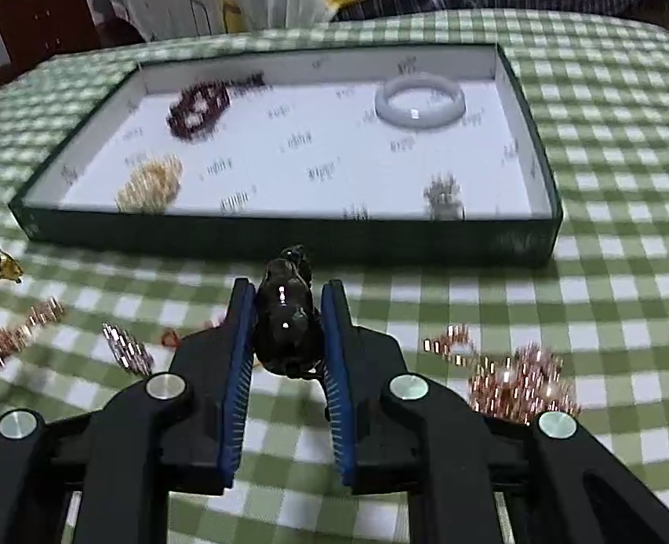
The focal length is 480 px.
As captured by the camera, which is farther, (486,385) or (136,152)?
(136,152)

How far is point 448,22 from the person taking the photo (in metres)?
0.495

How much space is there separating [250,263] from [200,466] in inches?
7.81

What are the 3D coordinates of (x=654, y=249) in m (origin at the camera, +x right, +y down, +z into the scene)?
(0.180, -0.003, 0.230)

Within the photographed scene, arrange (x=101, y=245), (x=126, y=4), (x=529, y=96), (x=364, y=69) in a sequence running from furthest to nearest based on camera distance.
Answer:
(x=126, y=4) > (x=364, y=69) > (x=529, y=96) > (x=101, y=245)

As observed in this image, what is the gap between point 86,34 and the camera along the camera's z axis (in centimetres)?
180.7

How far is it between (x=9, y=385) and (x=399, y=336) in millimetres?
202

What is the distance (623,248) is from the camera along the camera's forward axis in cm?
23.5

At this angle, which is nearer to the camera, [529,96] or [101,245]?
[101,245]

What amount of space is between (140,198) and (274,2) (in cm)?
43.6

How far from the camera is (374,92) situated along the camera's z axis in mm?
368

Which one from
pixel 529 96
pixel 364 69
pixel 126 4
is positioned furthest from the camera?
pixel 126 4

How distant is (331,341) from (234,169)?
0.804ft

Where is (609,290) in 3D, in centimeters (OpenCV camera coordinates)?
(14.0, 1.6, 21.9)

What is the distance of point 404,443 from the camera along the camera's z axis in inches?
2.86

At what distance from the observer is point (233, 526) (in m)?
0.167

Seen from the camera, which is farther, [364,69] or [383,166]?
[364,69]

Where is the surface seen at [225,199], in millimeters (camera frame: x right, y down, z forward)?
(-69, -45, 297)

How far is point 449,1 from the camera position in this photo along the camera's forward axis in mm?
641

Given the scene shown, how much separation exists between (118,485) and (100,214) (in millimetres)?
227

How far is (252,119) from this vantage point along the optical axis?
14.17 inches

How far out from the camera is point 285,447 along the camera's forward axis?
0.189m

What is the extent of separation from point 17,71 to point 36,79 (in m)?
1.673
